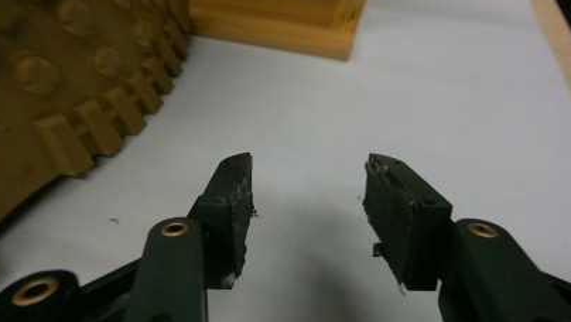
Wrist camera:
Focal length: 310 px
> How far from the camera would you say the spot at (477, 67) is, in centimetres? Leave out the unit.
20.8
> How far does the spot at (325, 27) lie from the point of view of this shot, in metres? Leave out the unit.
0.218
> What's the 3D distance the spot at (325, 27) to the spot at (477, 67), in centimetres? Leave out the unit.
10.6
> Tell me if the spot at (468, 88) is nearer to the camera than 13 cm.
No.
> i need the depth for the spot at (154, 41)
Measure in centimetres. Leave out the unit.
16.8
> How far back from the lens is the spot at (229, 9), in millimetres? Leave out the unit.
243
